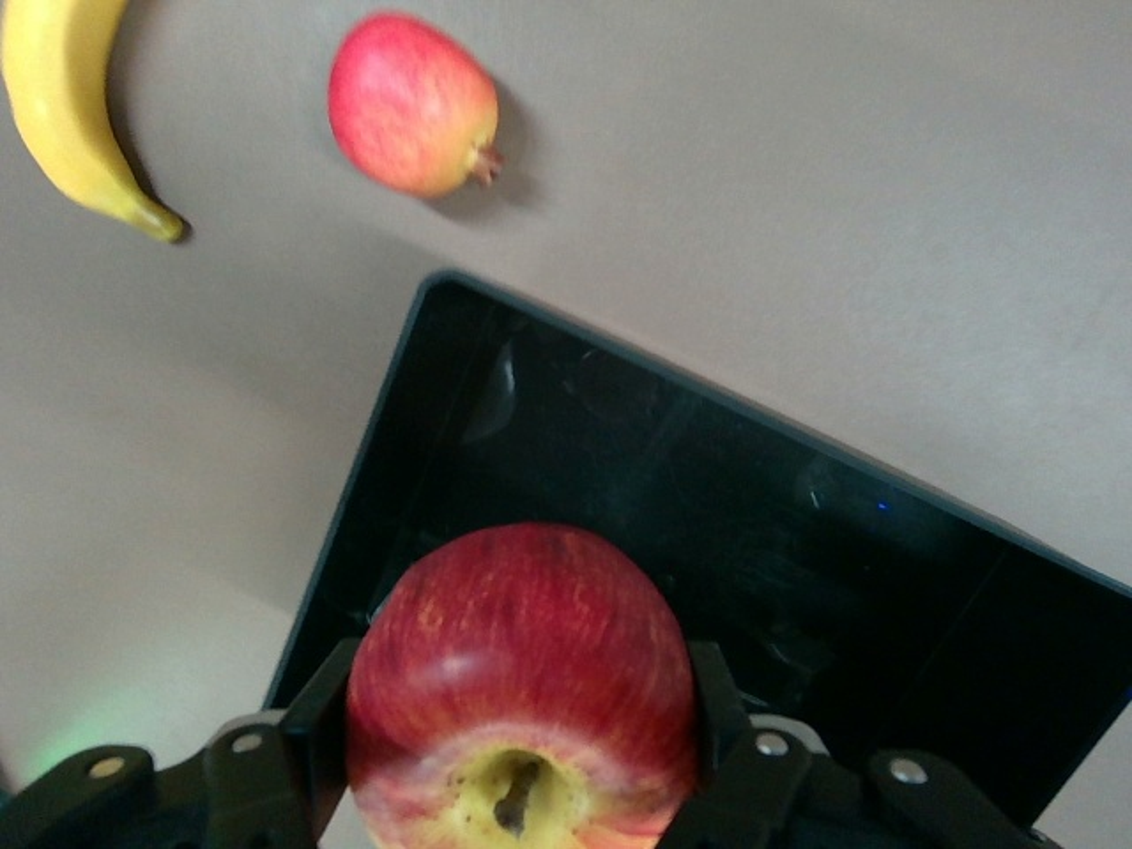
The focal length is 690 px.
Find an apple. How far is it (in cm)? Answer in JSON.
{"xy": [522, 681], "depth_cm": 12.0}
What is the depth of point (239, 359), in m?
0.409
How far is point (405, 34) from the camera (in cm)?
29.4
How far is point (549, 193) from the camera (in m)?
0.363
